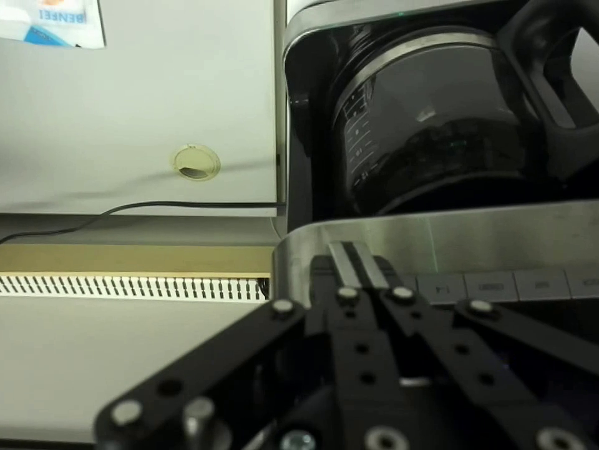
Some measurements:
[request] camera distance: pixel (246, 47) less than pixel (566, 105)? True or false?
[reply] false
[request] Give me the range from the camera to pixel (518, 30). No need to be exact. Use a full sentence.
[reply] The range from the camera to pixel (518, 30) is 30 centimeters.
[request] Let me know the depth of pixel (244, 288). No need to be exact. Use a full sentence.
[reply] The distance from the camera to pixel (244, 288) is 65 centimeters.
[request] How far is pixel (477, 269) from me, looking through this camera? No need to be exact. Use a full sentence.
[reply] Pixel (477, 269) has a depth from the camera of 19 centimeters.
